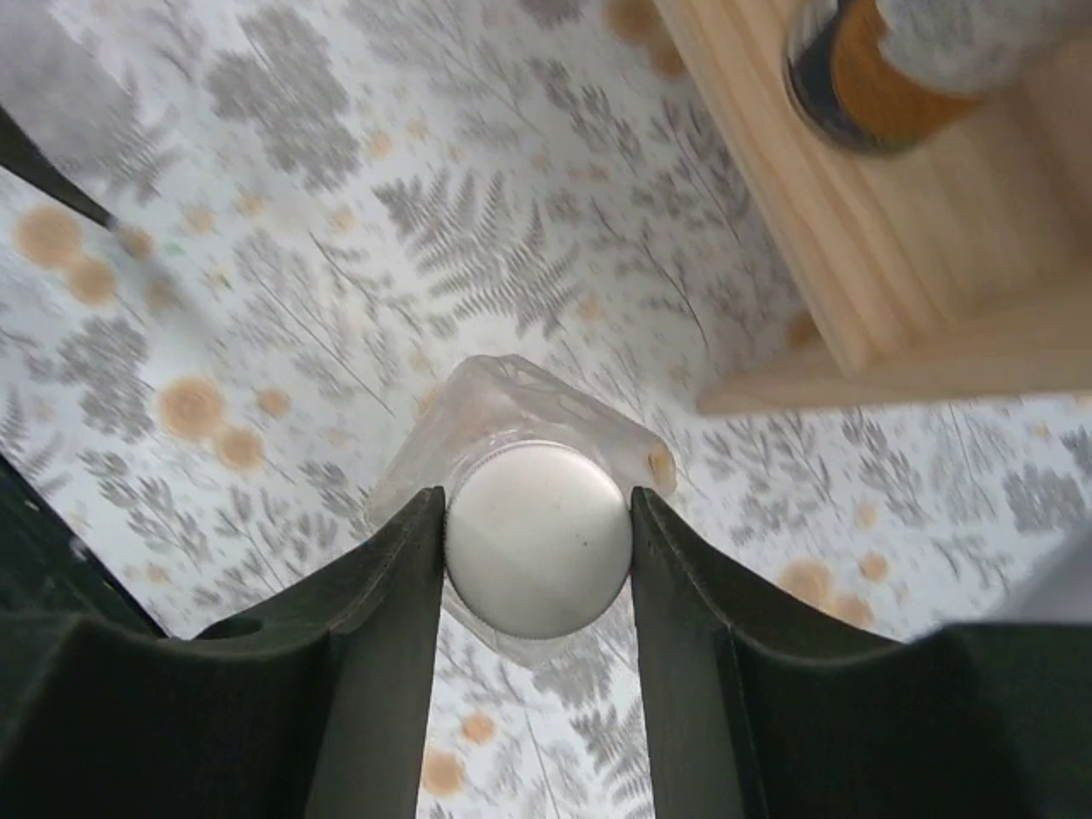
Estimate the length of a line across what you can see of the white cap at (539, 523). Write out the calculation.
Real size ≈ 4.1 cm
Edges: (539, 441), (539, 637)
Size in pixels = 637 - 441 = 196 px
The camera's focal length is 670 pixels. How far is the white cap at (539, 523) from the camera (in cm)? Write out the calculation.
Distance from the camera = focal length * real size / size in pixels = 670 * 4.1 / 196 = 14.0 cm
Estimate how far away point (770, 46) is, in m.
0.262
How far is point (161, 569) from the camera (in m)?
0.439
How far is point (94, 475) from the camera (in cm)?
43.7
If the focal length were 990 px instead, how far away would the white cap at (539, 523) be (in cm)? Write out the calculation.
Distance from the camera = focal length * real size / size in pixels = 990 * 4.1 / 196 = 20.7 cm
